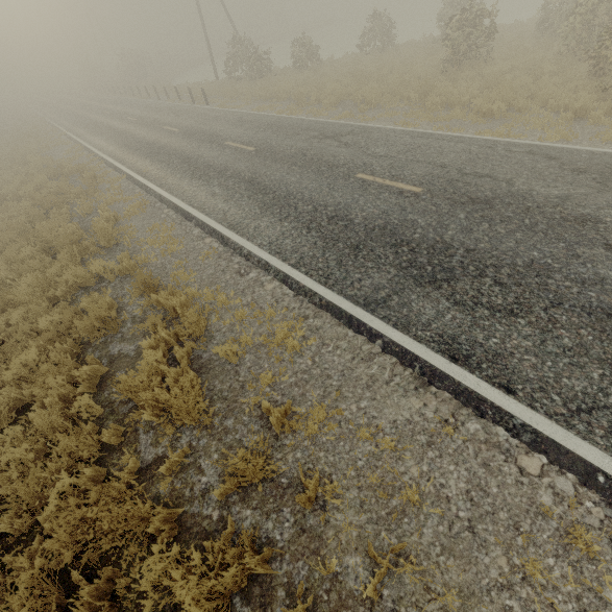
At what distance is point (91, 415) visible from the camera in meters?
5.18

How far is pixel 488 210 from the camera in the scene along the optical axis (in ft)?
21.2

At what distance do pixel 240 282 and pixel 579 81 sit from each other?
498 inches

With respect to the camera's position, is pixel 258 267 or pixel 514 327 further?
pixel 258 267

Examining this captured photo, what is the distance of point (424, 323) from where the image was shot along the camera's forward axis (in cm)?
484

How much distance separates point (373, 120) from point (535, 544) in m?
13.5

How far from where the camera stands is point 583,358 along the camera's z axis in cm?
396

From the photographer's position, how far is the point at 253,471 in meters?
3.62

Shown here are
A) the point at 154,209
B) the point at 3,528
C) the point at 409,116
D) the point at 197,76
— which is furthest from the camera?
the point at 197,76

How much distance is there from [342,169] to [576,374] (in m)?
7.40

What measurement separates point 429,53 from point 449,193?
56.9ft

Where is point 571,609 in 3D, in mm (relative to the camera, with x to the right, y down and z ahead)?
(2113, 2413, 2657)

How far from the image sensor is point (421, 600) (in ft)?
9.36

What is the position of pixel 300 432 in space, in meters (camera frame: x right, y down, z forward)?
(-0.07, 1.58, 4.17)

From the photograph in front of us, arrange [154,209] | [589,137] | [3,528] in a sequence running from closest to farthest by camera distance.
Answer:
[3,528], [589,137], [154,209]

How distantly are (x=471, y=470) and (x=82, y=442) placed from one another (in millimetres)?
4880

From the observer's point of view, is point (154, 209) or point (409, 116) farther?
point (409, 116)

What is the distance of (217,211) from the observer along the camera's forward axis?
9.09m

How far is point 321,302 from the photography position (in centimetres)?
572

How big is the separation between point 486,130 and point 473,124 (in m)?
1.28

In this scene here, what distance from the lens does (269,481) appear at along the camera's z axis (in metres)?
3.81

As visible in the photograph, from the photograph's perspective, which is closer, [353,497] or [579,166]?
[353,497]
